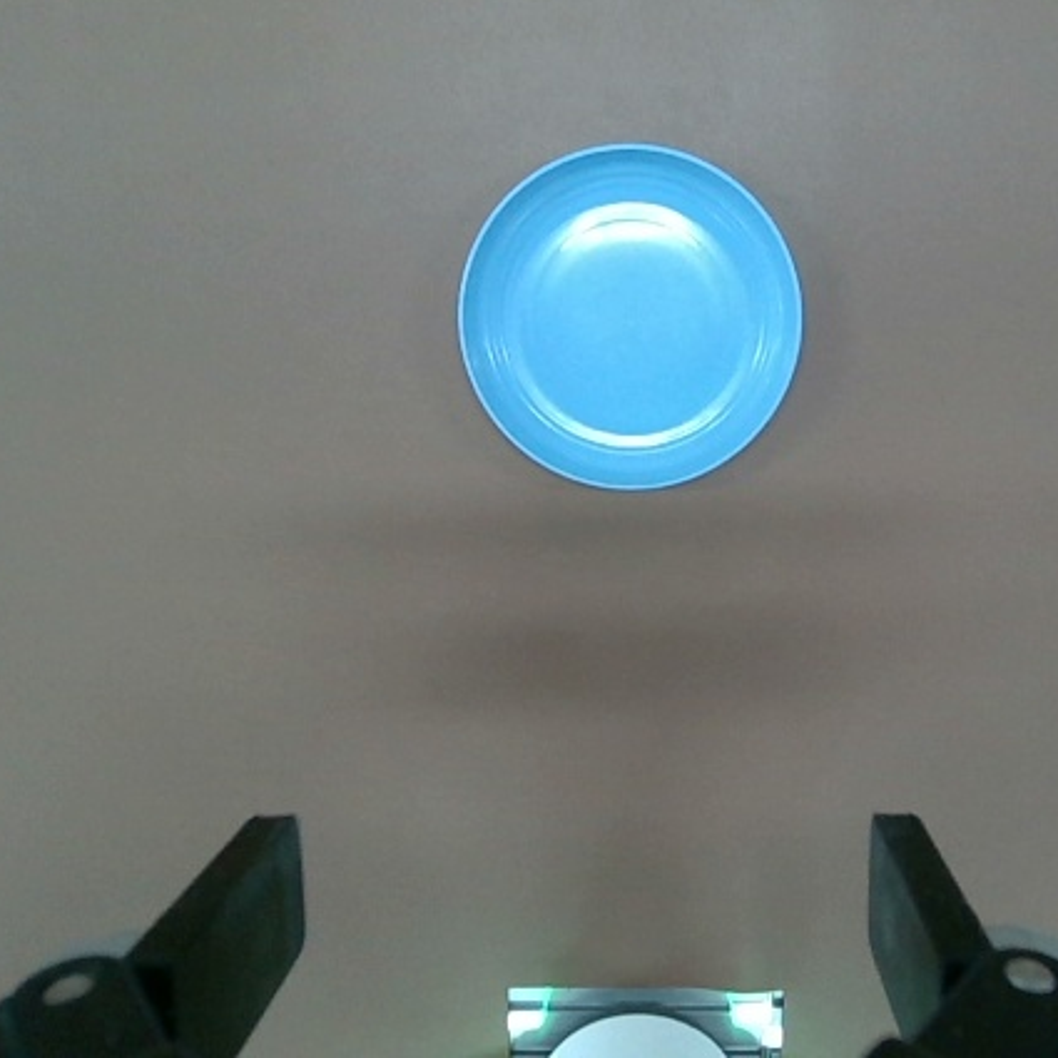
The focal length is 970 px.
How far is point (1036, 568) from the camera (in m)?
0.616
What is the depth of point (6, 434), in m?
0.588
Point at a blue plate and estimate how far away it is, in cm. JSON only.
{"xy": [628, 292], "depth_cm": 56.9}
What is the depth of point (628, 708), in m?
0.631
